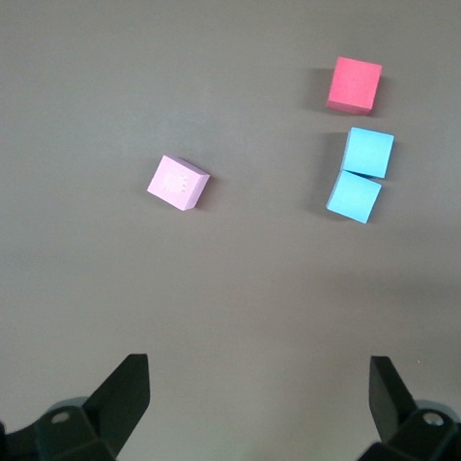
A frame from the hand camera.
**Question:** From the viewpoint of someone looking back toward the camera, is the light blue block at (355,192) on their left or right?
**Answer:** left

**Question:** If the pink block at (177,183) were moved to the other side of the light blue block at (355,192), which way would it travel in the picture, left or right?
**Answer:** right

